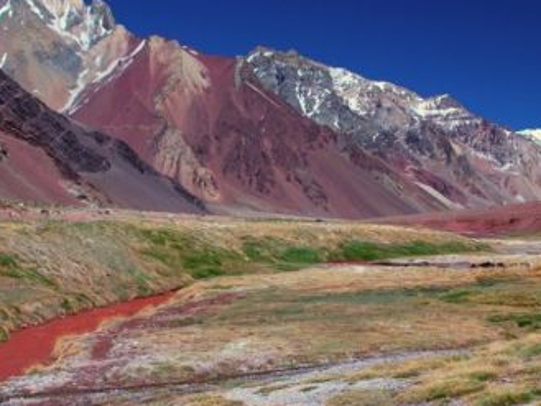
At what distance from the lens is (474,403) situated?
18006 millimetres

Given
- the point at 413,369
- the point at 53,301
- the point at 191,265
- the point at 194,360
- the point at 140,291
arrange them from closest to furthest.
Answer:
the point at 413,369 < the point at 194,360 < the point at 53,301 < the point at 140,291 < the point at 191,265

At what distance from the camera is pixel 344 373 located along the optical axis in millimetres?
25521

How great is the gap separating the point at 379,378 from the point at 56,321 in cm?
2586

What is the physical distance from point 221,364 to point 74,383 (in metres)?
5.34

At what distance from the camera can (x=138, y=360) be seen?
31.4 m

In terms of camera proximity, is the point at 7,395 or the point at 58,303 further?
the point at 58,303

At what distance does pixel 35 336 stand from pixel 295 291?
18.2 m

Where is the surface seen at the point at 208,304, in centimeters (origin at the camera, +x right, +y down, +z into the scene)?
(-353, 588, 4811)

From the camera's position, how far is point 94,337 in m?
38.0

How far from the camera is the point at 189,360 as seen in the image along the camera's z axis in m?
31.2

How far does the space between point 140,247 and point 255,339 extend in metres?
35.5

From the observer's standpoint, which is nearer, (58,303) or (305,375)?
(305,375)

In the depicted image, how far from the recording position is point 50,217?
6846 centimetres

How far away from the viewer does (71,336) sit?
39280mm

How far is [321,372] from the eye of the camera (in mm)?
27363

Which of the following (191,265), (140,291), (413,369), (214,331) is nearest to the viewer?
(413,369)

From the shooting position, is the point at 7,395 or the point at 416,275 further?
the point at 416,275

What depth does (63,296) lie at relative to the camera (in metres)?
49.2

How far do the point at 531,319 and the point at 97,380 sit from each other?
20.3 m

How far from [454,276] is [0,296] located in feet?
105

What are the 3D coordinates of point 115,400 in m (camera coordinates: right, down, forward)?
(-4.56, 5.88, 25.15)

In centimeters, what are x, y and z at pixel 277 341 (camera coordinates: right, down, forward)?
(30, 570, 3418)
